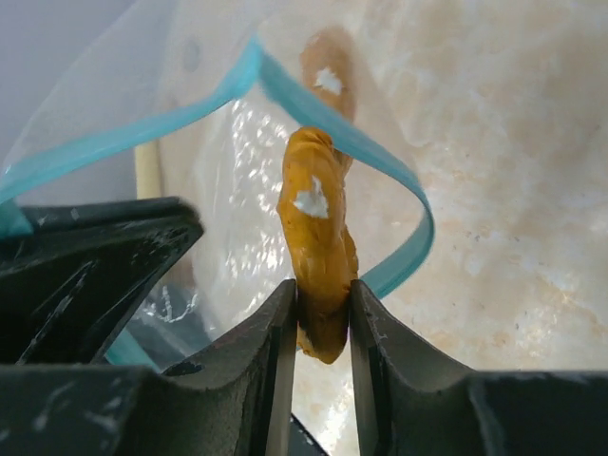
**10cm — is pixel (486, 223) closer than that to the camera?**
No.

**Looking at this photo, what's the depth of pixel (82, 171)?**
69.0cm or so.

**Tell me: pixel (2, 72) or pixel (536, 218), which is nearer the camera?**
Pretty sure it's pixel (536, 218).

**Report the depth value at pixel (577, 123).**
I'd estimate 24.4cm.

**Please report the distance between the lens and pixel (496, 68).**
That's 28.0cm.

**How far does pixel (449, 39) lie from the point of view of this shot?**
30.4cm from the camera.

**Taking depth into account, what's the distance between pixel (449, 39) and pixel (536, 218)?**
Estimated: 14.9cm.

